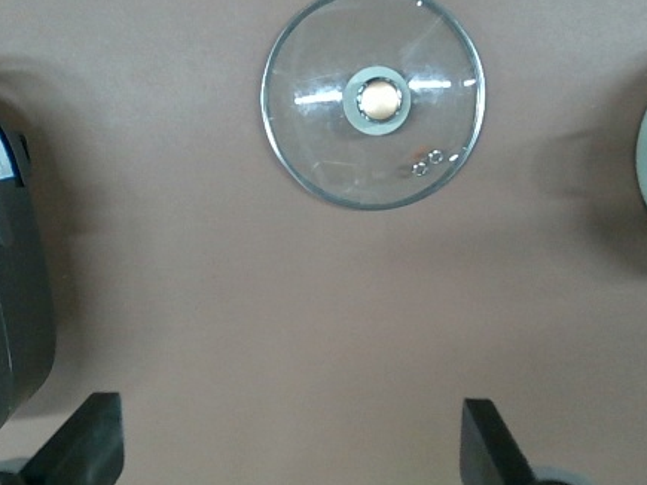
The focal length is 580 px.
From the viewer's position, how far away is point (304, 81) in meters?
0.616

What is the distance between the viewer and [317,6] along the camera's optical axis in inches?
23.53

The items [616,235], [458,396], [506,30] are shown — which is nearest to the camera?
[506,30]

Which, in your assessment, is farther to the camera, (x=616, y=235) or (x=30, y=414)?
(x=30, y=414)

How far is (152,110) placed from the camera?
62.2 cm

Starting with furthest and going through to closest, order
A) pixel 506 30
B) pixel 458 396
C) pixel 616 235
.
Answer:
pixel 458 396 > pixel 616 235 > pixel 506 30

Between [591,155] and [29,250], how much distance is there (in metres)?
0.603

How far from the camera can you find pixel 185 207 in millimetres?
646

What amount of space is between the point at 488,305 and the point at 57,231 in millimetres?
501

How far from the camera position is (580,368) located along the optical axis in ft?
2.272

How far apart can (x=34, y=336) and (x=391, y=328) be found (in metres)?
0.380

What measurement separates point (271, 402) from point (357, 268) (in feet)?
0.635

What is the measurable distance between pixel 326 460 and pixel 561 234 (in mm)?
389

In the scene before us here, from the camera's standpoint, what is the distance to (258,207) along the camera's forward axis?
0.647m

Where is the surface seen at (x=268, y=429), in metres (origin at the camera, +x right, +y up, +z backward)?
(-0.066, -0.224, -0.707)

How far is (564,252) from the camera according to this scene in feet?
2.168

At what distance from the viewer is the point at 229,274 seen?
0.664m

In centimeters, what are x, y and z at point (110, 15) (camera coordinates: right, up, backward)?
(-22.6, 24.1, -59.9)

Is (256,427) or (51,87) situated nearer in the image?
(51,87)

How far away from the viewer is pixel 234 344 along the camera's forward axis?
0.683 m

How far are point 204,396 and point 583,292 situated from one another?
0.463 meters

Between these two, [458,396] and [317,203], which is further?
[458,396]

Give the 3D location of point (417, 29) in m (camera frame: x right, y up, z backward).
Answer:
(0.100, 0.229, -0.605)
